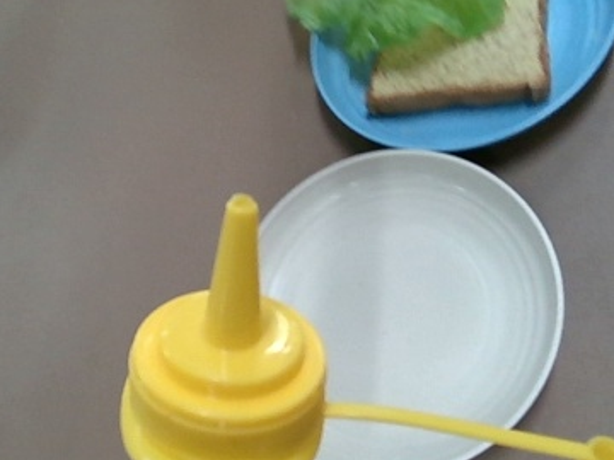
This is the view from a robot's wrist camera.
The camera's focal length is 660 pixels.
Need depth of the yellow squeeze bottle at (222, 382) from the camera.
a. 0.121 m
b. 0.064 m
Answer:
a. 0.121 m
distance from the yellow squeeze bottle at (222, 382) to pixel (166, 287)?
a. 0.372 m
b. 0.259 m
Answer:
a. 0.372 m
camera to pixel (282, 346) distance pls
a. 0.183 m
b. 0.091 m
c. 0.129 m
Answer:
c. 0.129 m
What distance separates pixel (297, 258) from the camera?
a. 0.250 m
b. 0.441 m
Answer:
b. 0.441 m
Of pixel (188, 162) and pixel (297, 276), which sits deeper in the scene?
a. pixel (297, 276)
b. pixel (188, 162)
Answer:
b. pixel (188, 162)
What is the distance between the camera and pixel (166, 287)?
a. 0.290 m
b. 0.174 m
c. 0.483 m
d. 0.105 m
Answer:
c. 0.483 m
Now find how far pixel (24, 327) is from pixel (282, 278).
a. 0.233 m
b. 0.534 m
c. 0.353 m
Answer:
a. 0.233 m
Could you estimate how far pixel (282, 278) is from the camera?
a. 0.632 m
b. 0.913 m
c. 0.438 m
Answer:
c. 0.438 m
